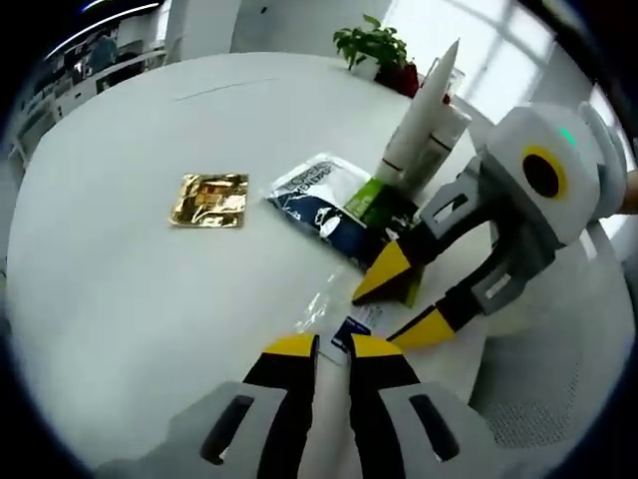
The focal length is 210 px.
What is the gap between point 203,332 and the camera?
10.4 centimetres

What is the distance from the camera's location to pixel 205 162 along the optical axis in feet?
0.602

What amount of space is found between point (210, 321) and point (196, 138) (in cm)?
21.5

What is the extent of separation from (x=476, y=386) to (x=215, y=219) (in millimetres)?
275

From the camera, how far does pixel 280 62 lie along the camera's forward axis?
1.990 feet

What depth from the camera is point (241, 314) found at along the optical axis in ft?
0.388

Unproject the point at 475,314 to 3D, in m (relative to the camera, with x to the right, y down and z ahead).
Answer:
(0.091, 0.045, 0.097)

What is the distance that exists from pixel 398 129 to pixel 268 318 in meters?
0.204

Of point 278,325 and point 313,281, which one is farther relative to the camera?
point 313,281

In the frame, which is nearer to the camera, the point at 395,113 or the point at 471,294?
the point at 471,294

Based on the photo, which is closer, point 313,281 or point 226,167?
point 313,281

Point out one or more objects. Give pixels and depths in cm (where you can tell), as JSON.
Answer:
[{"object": "potted plant", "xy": [376, 44]}, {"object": "white table", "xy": [120, 288]}, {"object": "blue label", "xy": [349, 326], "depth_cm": 13.1}, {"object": "green sachet", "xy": [385, 206], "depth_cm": 20.7}, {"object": "white tube", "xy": [424, 128], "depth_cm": 16.6}, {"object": "gold sachet", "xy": [208, 199], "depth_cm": 15.8}]

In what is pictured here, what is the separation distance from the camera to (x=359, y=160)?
25.6cm

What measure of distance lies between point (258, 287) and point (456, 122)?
0.226 m

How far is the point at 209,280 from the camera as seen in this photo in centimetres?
12.4

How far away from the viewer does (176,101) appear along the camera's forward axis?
0.255 m

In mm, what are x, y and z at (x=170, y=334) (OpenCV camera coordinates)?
(-94, 59, 95)

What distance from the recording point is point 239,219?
157 mm
